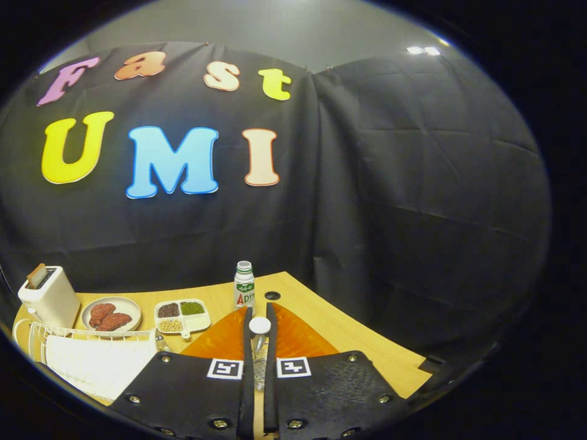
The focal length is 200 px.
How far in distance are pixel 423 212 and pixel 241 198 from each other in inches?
29.44

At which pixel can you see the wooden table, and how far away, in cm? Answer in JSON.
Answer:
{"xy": [349, 333], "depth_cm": 45.0}

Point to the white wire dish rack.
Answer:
[50, 336]

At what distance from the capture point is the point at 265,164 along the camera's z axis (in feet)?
2.858

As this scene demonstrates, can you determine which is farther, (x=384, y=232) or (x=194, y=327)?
(x=384, y=232)

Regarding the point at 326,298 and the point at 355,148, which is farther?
the point at 326,298

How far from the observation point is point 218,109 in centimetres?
68.4

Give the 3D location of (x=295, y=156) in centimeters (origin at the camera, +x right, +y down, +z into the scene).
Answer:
(1.6, -36.0, 95.2)

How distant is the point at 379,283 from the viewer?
31.22 inches

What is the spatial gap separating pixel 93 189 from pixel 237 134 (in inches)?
24.84

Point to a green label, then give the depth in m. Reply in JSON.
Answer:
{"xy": [244, 286], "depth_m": 0.446}

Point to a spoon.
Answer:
[259,360]

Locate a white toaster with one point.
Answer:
[48,296]

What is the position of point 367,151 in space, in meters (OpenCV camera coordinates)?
(0.344, -0.355, 0.820)

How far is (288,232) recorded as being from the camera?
993mm

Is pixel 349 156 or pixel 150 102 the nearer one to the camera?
pixel 150 102

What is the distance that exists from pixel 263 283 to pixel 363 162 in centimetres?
72.6

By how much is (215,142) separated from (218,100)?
24.1cm

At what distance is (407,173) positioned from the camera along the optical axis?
707 millimetres

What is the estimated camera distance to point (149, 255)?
1.904 feet

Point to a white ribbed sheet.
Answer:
(95, 366)

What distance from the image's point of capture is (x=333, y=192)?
3.144 feet

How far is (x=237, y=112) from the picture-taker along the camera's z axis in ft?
2.437
